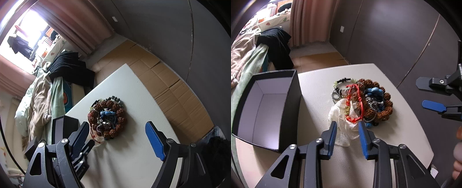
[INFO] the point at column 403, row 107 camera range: 0.199m
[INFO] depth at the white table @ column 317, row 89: 0.176m
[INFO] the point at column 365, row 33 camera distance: 0.651m
